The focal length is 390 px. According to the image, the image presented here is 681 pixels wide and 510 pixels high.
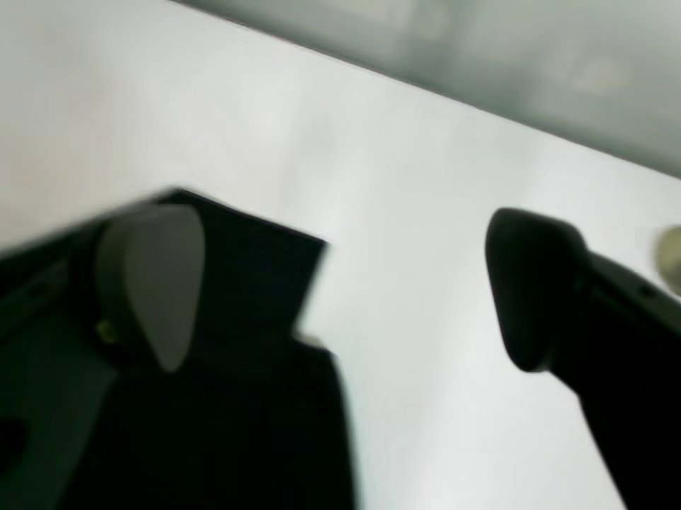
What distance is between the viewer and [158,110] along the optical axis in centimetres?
37.1

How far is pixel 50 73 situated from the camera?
36.9 cm

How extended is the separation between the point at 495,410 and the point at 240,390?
205 millimetres

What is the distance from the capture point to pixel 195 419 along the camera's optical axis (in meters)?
0.30

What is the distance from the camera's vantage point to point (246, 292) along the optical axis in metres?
0.33

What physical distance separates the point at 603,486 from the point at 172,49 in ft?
1.81

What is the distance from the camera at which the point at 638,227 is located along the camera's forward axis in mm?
373

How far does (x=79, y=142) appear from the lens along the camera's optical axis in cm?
35.5

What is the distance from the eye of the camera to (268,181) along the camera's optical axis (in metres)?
0.36

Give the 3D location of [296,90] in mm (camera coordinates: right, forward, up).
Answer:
(-44, 391, 166)

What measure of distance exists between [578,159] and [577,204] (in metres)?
0.05

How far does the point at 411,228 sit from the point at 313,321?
0.399 feet

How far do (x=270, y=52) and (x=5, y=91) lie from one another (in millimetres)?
251

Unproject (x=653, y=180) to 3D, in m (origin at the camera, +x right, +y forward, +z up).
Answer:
(0.318, 0.391, 0.075)

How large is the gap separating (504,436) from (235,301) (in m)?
0.24

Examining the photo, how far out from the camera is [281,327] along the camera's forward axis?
326mm

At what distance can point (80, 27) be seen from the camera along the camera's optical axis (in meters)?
0.39

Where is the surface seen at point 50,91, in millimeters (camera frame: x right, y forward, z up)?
(-274, 364, 155)
